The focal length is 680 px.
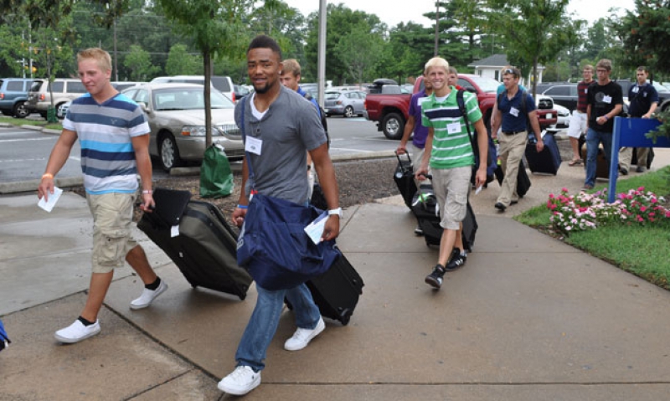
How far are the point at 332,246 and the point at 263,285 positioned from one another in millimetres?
456

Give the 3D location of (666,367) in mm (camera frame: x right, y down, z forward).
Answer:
(1880, 951, 3865)

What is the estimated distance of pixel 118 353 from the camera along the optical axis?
4.02 metres

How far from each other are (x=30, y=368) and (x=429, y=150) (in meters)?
3.55

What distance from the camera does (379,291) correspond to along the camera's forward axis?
17.1 ft

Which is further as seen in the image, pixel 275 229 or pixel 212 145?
pixel 212 145

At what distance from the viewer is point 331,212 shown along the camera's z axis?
361cm

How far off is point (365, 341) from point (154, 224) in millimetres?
1608

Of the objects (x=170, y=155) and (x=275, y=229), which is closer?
(x=275, y=229)

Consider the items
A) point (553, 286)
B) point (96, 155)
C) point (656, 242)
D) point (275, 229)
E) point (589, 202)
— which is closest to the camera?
point (275, 229)

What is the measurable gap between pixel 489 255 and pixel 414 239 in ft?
2.82

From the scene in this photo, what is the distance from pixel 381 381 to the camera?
12.1ft

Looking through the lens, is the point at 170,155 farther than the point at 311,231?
Yes

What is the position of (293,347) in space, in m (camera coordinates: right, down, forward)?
(-0.25, 0.89, 4.09)

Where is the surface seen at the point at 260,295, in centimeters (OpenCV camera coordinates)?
(-40, 51, 364)

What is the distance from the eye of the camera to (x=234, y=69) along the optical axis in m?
71.2

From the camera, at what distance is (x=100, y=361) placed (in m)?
3.91

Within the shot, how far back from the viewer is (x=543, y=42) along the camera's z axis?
1575cm

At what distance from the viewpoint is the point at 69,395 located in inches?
137

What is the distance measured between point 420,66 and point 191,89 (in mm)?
55028

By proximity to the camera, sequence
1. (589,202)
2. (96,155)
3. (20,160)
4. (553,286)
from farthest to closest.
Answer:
(20,160) → (589,202) → (553,286) → (96,155)

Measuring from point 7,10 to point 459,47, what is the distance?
60.0 metres

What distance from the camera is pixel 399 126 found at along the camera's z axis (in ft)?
63.2
